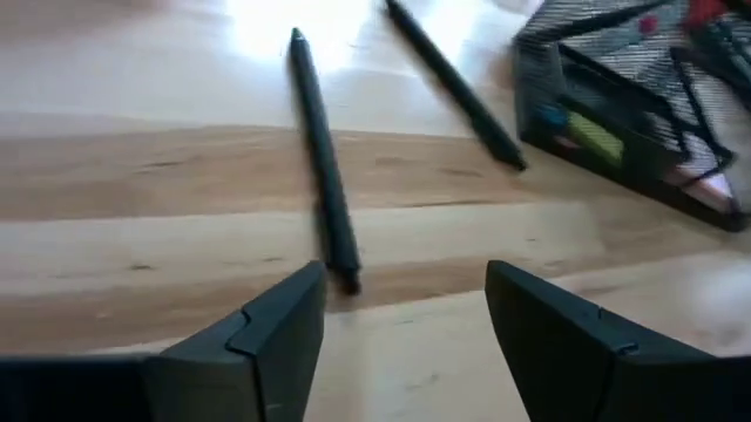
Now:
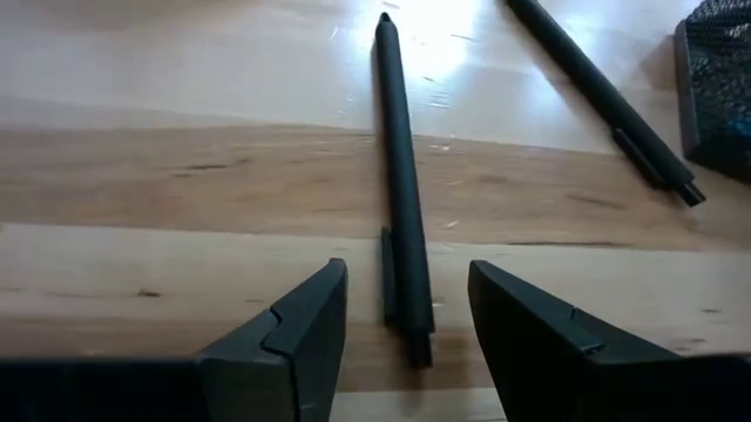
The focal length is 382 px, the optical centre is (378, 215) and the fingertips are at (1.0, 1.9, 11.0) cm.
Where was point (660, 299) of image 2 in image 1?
[503, 235]
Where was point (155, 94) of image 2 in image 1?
[112, 100]
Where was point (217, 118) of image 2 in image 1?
[165, 123]
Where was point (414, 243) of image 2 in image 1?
[340, 213]
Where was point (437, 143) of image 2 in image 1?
[347, 136]
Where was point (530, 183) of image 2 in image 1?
[415, 162]
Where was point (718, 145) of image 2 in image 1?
[537, 129]
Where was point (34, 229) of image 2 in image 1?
[28, 225]
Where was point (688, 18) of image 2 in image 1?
[518, 34]
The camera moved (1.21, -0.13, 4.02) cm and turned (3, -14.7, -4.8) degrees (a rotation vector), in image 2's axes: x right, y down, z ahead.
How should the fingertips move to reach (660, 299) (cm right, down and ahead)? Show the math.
In image 1: (503, 235)
Lens distortion: small, but the parallax is too slight for a reliable depth
Depth ≈ 12.1 cm
Right of the camera ≈ 9.1 cm
Down from the camera ≈ 2.7 cm
From the fingertips = (right, down, depth) − fingertips = (9.1, 2.7, 12.1) − (1.0, 1.9, 11.0) = (8.1, 0.8, 1.1) cm
Between the fingers? no
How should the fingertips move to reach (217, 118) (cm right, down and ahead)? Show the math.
In image 1: (165, 123)
Lens distortion: small
With the camera's turn undone = (165, 123) rotated by (-3, 14.7, 4.8) degrees = (288, 140)
Shift in x = 288 − 217 = 71 px
Pixels from centre = 288 − 378 = -90 px
Depth = (focal length × move right − pixels from centre × move ahead) ÷ shift = (382 × 1.21 − (-90) × 4.02) ÷ 71 = (462.22 − (-361.8)) ÷ 71 = 824.02 ÷ 71 = 11.6 cm
Right of the camera = (x − centre x) × depth ÷ focal length = (217 − 378) × 11.6 ÷ 382 = -4.9 cm
Down from the camera = (y − centre y) × depth ÷ focal length = (118 − 215) × 11.6 ÷ 382 = -2.9 cm
From the fingertips = (right, down, depth) − fingertips = (-4.9, -2.9, 11.6) − (1.0, 1.9, 11.0) = (-5.9, -4.8, 0.6) cm
Between the fingers? no
